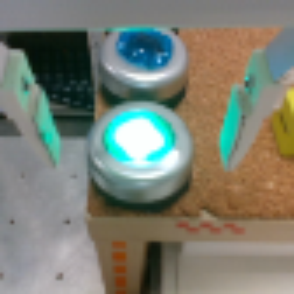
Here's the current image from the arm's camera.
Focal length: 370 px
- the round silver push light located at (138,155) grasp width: 0.062 m
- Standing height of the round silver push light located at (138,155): 0.040 m
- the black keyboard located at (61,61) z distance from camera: 1.998 m
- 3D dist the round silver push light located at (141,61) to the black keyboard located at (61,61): 1.844 m
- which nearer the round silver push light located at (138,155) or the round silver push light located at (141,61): the round silver push light located at (138,155)
